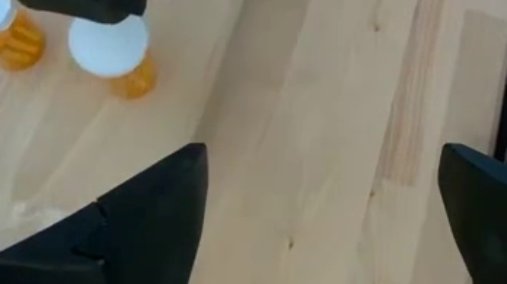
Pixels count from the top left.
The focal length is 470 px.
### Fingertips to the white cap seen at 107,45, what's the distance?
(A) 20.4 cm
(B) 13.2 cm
(A) 20.4 cm

